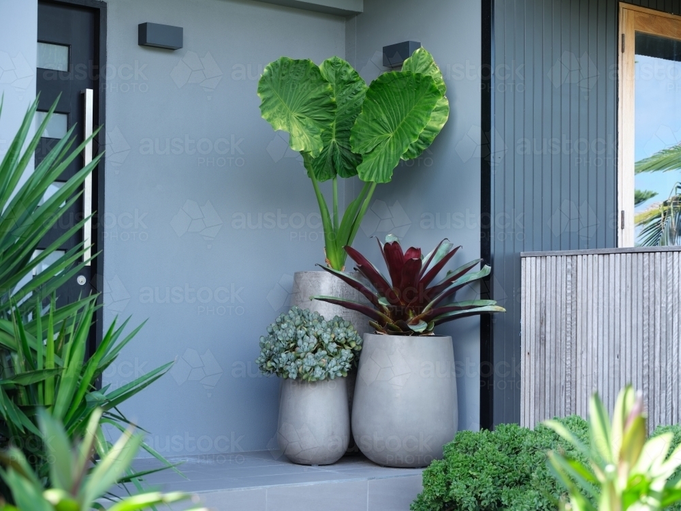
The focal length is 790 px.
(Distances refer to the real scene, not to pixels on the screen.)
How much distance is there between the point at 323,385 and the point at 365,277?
657 millimetres

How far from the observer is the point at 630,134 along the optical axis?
4918 millimetres

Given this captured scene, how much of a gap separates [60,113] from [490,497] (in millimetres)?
3014

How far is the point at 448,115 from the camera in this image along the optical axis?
452 centimetres

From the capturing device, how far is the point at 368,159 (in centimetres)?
436

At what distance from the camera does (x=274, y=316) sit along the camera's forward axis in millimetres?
5000

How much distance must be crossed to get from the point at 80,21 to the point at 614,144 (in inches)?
128

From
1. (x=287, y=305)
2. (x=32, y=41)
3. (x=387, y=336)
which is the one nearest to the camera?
(x=32, y=41)

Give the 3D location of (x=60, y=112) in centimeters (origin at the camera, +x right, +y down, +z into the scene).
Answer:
(-155, -79, 436)

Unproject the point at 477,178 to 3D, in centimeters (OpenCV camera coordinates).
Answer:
(77, -43, 443)

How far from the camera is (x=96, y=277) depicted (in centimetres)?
439

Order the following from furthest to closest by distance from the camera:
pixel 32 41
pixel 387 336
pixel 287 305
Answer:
1. pixel 287 305
2. pixel 387 336
3. pixel 32 41

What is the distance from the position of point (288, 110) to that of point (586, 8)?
1.96m

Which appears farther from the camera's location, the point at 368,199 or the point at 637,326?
the point at 368,199

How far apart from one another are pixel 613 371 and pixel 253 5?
3.10m

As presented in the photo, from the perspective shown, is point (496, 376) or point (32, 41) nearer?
point (32, 41)

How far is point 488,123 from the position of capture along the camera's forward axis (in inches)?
171

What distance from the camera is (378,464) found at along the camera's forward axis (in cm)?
425

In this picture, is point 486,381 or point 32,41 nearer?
point 32,41

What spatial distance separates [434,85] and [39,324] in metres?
2.43

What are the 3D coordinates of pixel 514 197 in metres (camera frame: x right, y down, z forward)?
(0.97, -0.32, 4.40)

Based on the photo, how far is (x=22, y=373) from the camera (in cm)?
247

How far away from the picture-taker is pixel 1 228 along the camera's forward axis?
9.05ft
